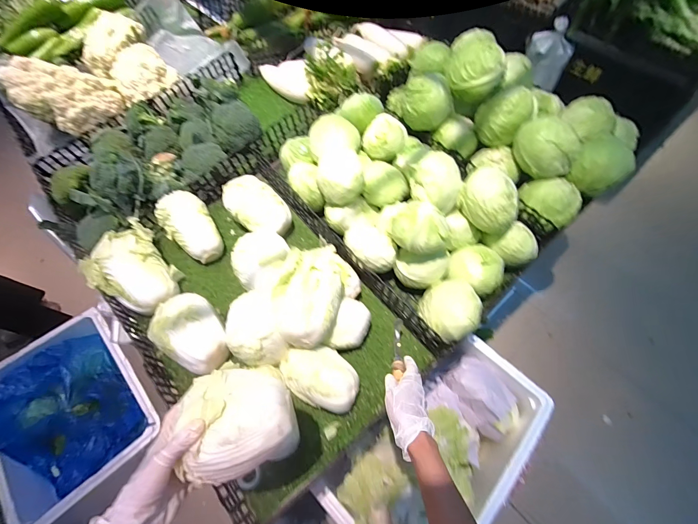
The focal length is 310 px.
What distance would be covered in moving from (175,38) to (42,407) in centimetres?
151.4

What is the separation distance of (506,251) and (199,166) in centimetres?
80.7

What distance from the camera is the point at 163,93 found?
959mm

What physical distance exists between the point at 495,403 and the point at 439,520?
0.579 metres

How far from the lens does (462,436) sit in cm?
81.7

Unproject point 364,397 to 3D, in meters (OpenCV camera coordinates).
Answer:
(0.034, 0.293, 0.672)

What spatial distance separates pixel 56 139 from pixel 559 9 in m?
2.201

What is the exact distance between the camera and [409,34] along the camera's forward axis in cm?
112.3

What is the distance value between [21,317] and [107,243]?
3.986 feet

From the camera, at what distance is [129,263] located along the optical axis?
0.685m

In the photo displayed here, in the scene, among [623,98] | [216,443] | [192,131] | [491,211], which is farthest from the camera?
[623,98]

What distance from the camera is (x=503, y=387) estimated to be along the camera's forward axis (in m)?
0.900

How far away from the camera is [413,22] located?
209.6cm

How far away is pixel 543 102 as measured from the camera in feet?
2.890

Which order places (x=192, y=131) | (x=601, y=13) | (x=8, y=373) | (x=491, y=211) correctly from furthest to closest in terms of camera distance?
(x=601, y=13) > (x=8, y=373) > (x=192, y=131) > (x=491, y=211)

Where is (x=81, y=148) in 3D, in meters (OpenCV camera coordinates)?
(-0.780, -0.331, 0.907)

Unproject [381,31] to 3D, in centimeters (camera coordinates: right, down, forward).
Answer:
(12.1, -84.7, 114.4)

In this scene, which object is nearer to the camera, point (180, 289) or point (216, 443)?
point (216, 443)

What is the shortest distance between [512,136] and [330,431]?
0.852 meters

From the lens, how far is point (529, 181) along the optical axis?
834 millimetres

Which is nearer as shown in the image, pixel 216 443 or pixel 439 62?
pixel 216 443

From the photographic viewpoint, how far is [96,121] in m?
0.926

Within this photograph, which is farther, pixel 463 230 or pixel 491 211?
pixel 463 230
